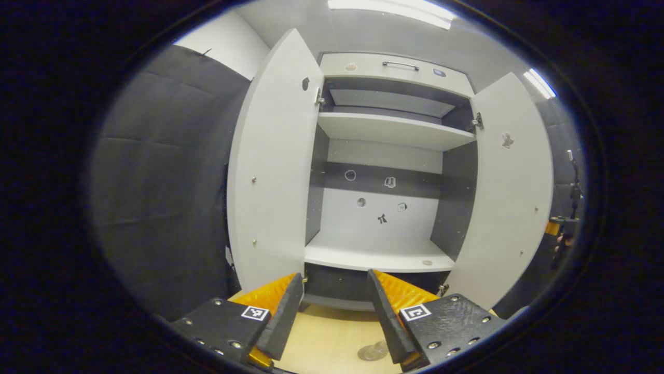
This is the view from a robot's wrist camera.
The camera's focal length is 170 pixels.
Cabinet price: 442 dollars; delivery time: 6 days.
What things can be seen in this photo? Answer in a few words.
Open cabinet, drawer, shelves, stickers, gripper fingers, ceiling lights
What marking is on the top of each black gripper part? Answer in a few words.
A black and white square tag
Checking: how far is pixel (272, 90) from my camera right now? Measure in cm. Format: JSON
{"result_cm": 19.6}
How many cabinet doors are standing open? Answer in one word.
Two
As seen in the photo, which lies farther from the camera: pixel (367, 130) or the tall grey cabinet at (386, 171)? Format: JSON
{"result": "tall grey cabinet at (386, 171)"}
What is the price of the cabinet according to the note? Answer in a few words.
442 dollars
